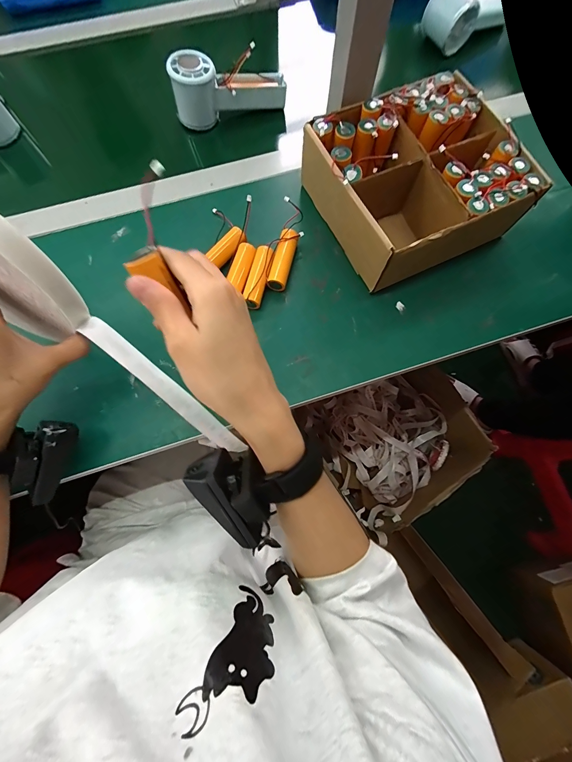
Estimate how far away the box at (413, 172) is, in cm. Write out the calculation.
Edge pixels: (320, 216), (514, 131)
Real size ≈ 24.7 cm
Size in pixels = √((514 - 320)² + (216 - 131)²) = 212 px
Focal length ≈ 300 px
Distance = focal length · real size / size in pixels = 300 · 24.7 / 212 = 35.0 cm
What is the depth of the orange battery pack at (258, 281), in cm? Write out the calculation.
Edge pixels: (267, 245), (249, 308)
Real size ≈ 7.5 cm
Size in pixels = √((267 - 249)² + (308 - 245)²) = 66 px
Distance = focal length · real size / size in pixels = 300 · 7.5 / 66 = 34.1 cm
